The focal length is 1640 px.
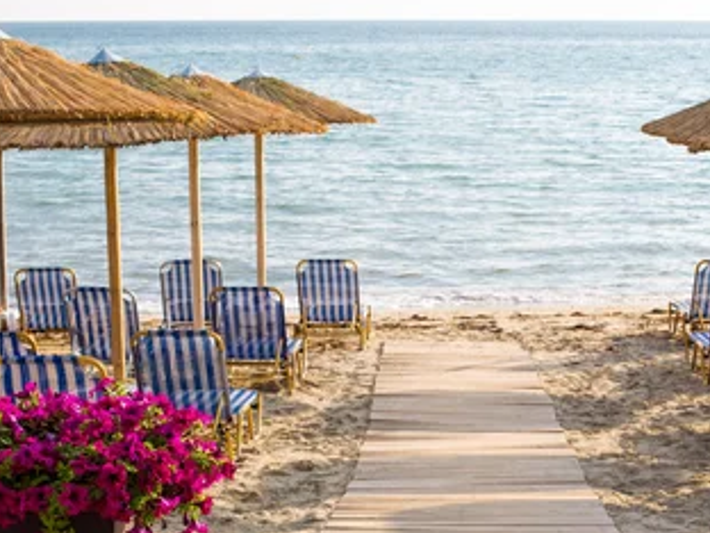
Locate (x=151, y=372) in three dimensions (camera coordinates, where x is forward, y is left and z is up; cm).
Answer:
(939, 115, -60)

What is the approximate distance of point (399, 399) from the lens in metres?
10.8

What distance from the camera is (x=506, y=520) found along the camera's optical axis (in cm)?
762

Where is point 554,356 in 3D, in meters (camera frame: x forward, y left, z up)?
(12.99, -1.58, -0.71)

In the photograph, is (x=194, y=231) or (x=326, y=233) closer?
(x=194, y=231)

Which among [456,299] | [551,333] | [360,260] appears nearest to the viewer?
[551,333]

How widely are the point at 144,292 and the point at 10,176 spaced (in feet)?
61.0

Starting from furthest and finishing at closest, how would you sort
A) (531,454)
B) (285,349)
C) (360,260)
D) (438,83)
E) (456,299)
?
(438,83) > (360,260) > (456,299) > (285,349) > (531,454)

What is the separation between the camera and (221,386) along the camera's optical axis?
9310 mm

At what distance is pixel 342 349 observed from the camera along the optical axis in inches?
532

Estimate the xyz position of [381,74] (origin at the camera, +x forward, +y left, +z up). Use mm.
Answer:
(79341, -1269, 9206)

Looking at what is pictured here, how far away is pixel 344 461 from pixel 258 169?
17.5 feet

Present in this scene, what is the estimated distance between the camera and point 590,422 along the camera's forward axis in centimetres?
1031

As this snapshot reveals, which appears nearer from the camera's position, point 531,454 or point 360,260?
point 531,454

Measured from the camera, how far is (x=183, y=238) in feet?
95.9

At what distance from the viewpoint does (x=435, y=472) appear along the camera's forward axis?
8650 millimetres

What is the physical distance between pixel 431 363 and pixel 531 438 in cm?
273

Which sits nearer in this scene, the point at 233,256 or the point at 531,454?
the point at 531,454

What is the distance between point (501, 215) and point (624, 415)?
69.1 feet

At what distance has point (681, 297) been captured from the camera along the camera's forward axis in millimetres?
21293

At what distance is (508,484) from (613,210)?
950 inches

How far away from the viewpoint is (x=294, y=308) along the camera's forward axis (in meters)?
18.6

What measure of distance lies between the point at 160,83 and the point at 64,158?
109 ft
